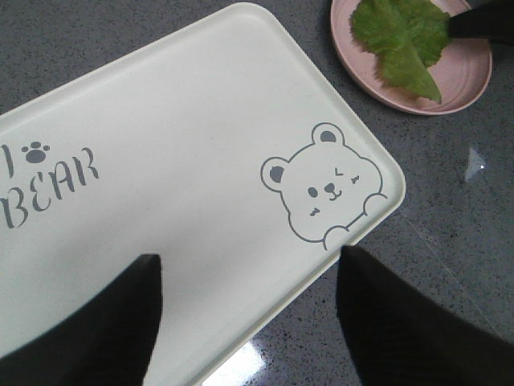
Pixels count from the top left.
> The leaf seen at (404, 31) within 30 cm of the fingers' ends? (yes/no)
No.
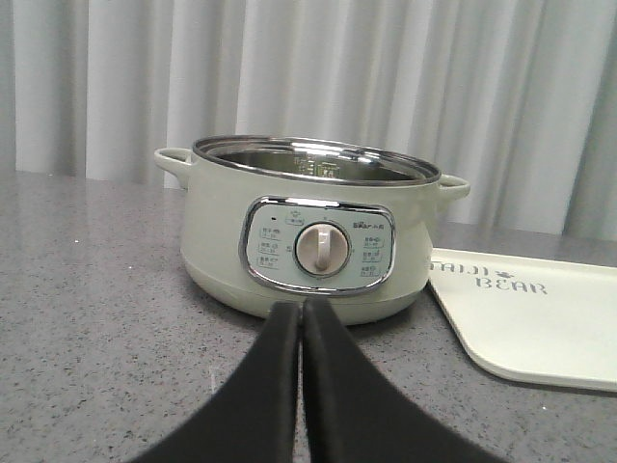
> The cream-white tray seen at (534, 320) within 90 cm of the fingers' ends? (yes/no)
Yes.
